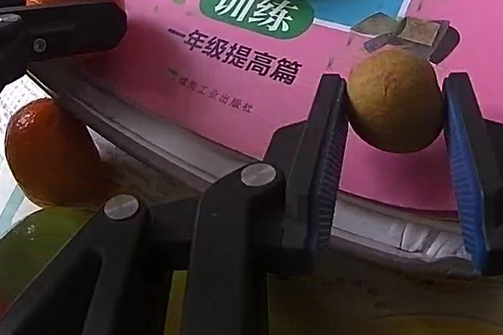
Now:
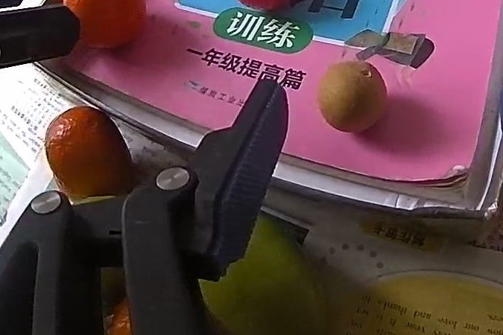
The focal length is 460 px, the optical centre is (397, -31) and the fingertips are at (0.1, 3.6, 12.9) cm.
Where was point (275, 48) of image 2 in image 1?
[268, 32]
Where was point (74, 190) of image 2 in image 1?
[33, 190]
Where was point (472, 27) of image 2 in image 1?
out of view
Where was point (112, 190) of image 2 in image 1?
[75, 194]
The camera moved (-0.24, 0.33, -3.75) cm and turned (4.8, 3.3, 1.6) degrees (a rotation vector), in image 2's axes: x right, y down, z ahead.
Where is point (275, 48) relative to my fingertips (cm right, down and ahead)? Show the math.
Same point in image 1: (268, 32)
Lens distortion: small
With the camera's turn undone = (268, 32) rotated by (-4.8, -3.3, -1.6) degrees = (239, 77)
Disparity in x = 239 − 275 = -36 px
Pixels from centre = 239 − 397 = -158 px
Depth = (focal length × move right − pixels from centre × move ahead) / disparity = (460 × (-0.24) − (-158) × (-3.75)) / (-36) = (-110.4 − 592.5) / (-36) = -702.9 / (-36) = 19.5 cm
Right of the camera ≈ -5.4 cm
Down from the camera ≈ 3.5 cm
From the fingertips = (right, down, depth) − fingertips = (-5.4, 3.5, 19.5) − (0.1, 3.6, 12.9) = (-5.5, -0.1, 6.6) cm
Between the fingers? no
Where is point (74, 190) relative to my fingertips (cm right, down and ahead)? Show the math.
Same point in image 1: (33, 190)
Lens distortion: too large to triangulate
Depth ≈ 12.7 cm
Right of the camera ≈ -12.3 cm
Down from the camera ≈ 8.4 cm
From the fingertips = (right, down, depth) − fingertips = (-12.3, 8.4, 12.7) − (0.1, 3.6, 12.9) = (-12.4, 4.8, -0.2) cm
Between the fingers? no
